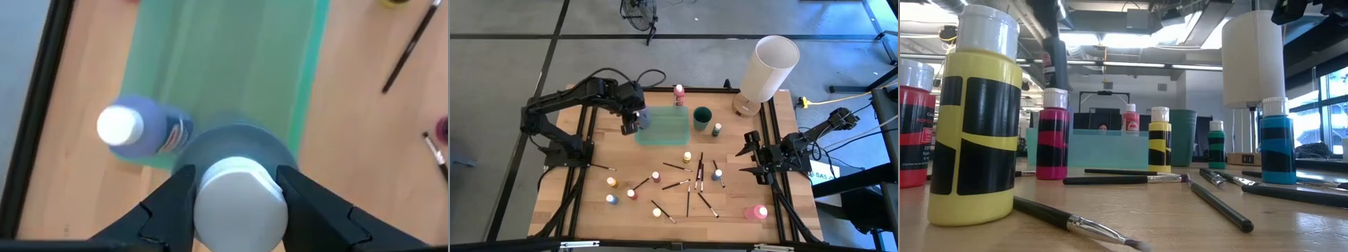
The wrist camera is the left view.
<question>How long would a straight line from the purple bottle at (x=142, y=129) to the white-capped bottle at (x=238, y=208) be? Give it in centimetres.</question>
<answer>15.6 centimetres</answer>
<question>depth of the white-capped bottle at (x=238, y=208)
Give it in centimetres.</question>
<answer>Roughly 8.9 centimetres.</answer>
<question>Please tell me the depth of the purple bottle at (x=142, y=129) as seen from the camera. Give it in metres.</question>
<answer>The purple bottle at (x=142, y=129) sits about 0.229 metres away.</answer>
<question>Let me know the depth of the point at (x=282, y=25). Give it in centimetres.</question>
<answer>I'd say 36.8 centimetres.</answer>
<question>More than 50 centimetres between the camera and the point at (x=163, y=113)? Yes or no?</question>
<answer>no</answer>
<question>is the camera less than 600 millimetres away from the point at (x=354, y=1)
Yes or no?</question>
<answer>yes</answer>
